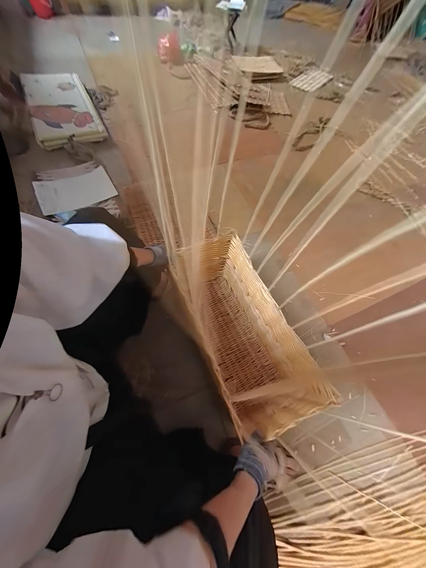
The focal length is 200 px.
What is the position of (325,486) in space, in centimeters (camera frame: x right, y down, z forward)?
(35.9, 64.7, 62.5)

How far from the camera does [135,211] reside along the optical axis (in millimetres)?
938

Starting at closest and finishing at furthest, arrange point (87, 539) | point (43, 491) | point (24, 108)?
point (43, 491), point (87, 539), point (24, 108)

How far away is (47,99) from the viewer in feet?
3.821

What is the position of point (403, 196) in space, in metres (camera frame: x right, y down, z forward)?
(1.185, -0.542, 1.219)

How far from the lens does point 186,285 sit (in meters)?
0.599

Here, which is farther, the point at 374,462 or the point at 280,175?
the point at 280,175

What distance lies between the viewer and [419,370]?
2.642 feet

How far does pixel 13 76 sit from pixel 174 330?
1.879m

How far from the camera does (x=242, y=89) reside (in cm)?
142.1

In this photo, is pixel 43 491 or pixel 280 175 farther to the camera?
pixel 280 175

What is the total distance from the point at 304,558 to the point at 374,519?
0.240 m

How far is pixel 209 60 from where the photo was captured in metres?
1.647

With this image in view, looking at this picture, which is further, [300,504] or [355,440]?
[355,440]

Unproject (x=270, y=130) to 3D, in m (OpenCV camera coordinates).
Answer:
(0.422, -1.129, 1.441)

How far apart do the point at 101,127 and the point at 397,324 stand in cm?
188.7

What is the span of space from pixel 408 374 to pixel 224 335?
2.564 ft

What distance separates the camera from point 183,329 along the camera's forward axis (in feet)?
2.720

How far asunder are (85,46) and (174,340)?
236.3 centimetres

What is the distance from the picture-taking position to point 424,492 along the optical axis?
0.619m

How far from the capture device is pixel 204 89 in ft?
5.190

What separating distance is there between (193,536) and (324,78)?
9.249ft

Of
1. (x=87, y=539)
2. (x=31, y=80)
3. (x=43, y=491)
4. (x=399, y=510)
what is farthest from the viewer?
(x=31, y=80)
